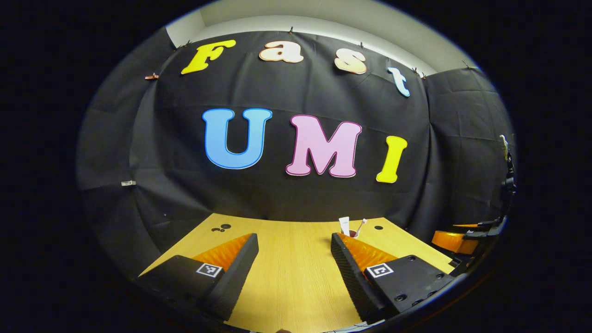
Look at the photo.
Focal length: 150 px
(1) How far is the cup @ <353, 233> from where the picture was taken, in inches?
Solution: Approximately 24 inches.
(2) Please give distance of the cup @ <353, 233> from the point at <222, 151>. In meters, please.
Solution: ~0.75 meters
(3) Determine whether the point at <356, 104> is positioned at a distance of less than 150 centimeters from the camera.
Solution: Yep
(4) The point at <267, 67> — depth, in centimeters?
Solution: Its depth is about 55 centimeters.
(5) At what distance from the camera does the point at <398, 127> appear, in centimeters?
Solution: About 67 centimeters.
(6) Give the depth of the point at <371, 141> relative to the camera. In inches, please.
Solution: That's 27 inches.
